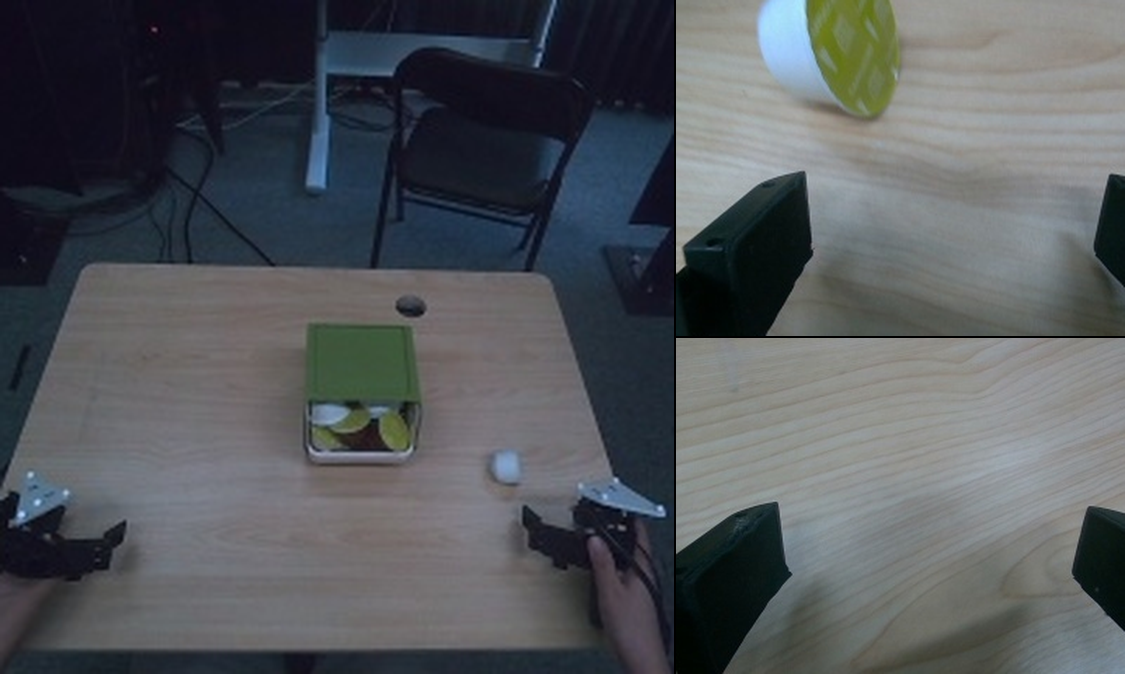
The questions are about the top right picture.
Range to the small white capsule at pixel <828, 46>? No need to be exact.
=> The small white capsule at pixel <828, 46> sits about 0.10 m away.
Range to the point at <776, 194>? No need to be exact.
=> The point at <776, 194> sits about 0.08 m away.
Range to the point at <944, 248>? No need to be exact.
=> The point at <944, 248> sits about 0.11 m away.
